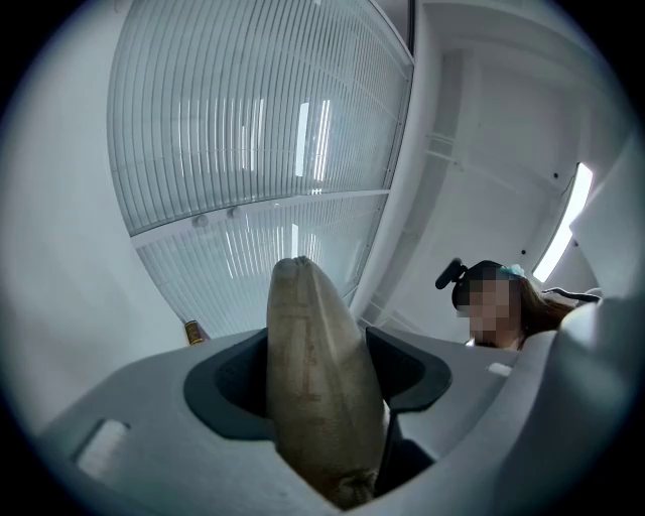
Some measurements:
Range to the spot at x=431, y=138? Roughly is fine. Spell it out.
one hundred thirty-four centimetres
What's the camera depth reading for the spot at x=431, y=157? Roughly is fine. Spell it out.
one hundred fifty-one centimetres
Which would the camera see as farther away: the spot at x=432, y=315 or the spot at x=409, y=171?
the spot at x=432, y=315
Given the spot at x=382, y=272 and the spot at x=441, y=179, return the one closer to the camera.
the spot at x=441, y=179
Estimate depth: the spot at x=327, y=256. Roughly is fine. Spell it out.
ninety-seven centimetres
